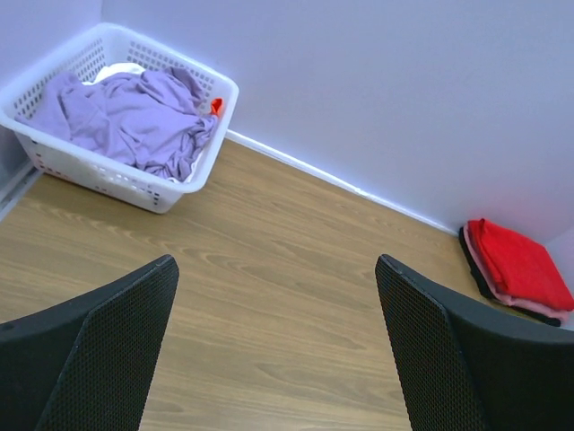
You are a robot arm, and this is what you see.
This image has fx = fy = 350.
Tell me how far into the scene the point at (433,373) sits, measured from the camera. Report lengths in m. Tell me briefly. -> I'd say 0.092 meters.
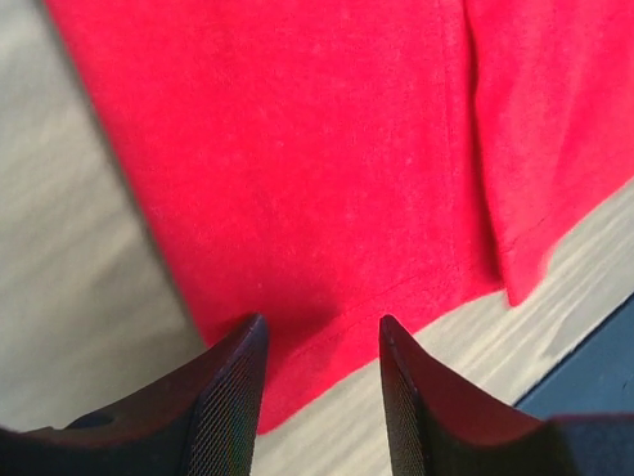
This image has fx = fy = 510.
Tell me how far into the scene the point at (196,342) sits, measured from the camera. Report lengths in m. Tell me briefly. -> I'd say 0.145 meters.
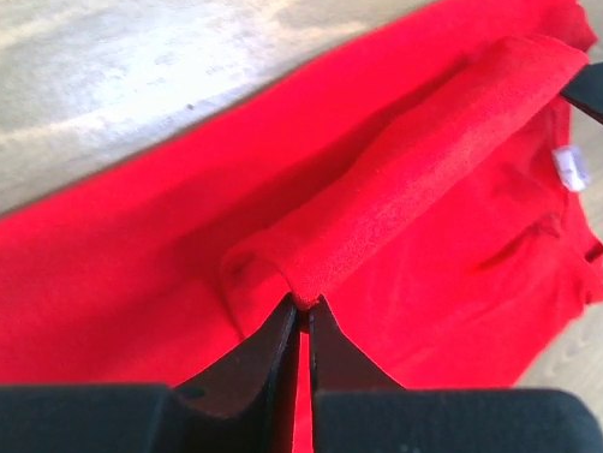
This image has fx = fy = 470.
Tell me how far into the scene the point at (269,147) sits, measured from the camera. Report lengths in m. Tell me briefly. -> I'd say 0.185 meters.
